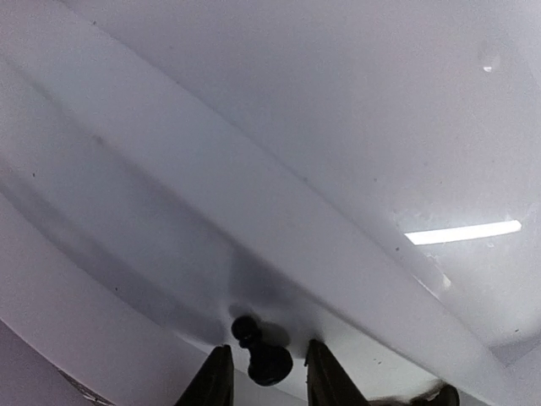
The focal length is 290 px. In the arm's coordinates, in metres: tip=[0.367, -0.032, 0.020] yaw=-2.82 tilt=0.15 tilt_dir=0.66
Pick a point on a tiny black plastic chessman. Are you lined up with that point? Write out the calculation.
Tiny black plastic chessman: pixel (271, 363)
Where the gripper would land: (270, 358)
Offset right in the image ~ 0.001 m
Offset up in the image ~ 0.006 m
Image right, in the arm's axes = (cos(yaw), sin(yaw)) = (cos(-2.82), sin(-2.82)) = (-0.949, -0.316)
Image up, in the arm's axes = (-sin(yaw), cos(yaw)) = (0.316, -0.949)
Move = offset right * image right + offset up * image up = 0.001 * (-0.949, -0.316) + 0.006 * (0.316, -0.949) = (0.001, -0.006) m
Target = tip + move = (0.367, -0.032) + (0.001, -0.006) = (0.368, -0.038) m
Distance to move = sqrt(0.001**2 + (-0.006)**2) = 0.006 m
Lined up (within 0.02 m)? 0.006 < 0.02, so yes
